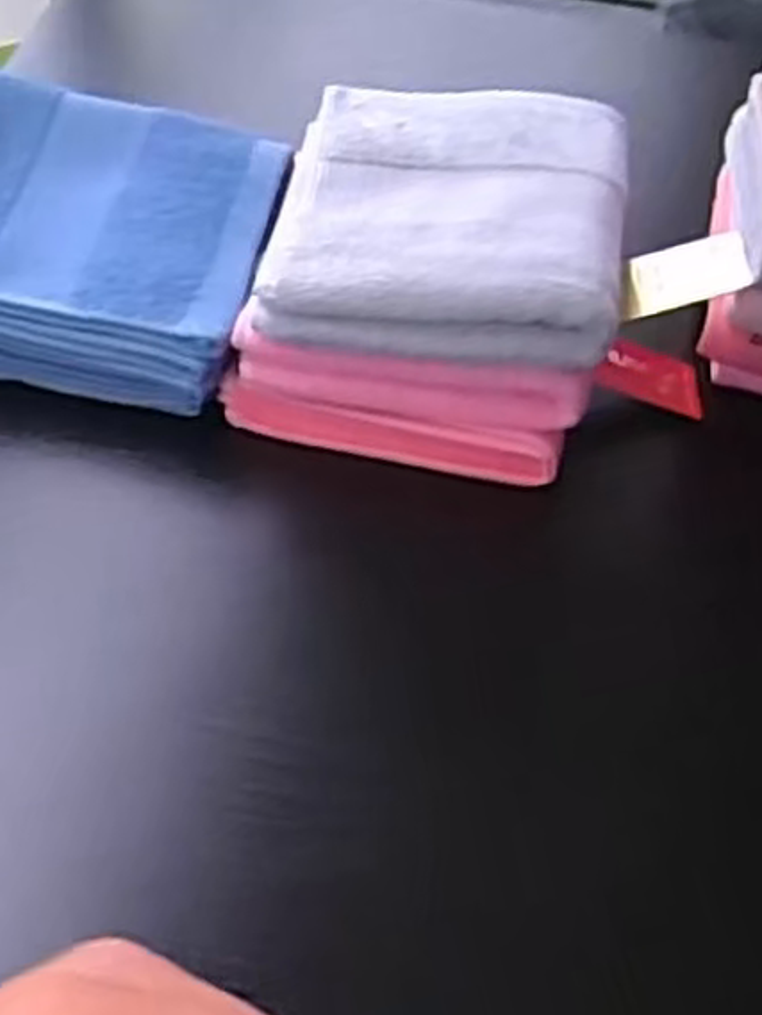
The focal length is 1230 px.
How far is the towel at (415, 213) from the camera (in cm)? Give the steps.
Edges: (259, 263), (623, 261)
Real size ~ 17.7 cm
Size in pixels = sqrt((623 - 259)**2 + (263 - 261)**2) = 364 px
Distance = focal length * real size / size in pixels = 1230 * 17.7 / 364 = 59.8 cm
